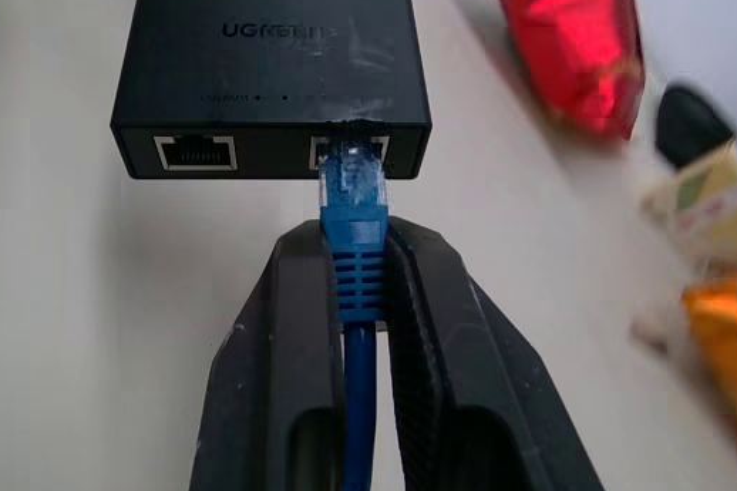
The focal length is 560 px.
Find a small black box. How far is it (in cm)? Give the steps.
Position in the image: (261, 59)
Edge pixels: (123, 68), (421, 68)
Size in the image = 421 - 123 = 298 px
Physical size: about 5.6 cm
Depth = focal length * physical size / size in the image = 560 * 5.6 / 298 = 10.5 cm
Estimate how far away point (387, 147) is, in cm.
10.4
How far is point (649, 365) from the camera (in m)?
0.276
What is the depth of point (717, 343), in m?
0.244
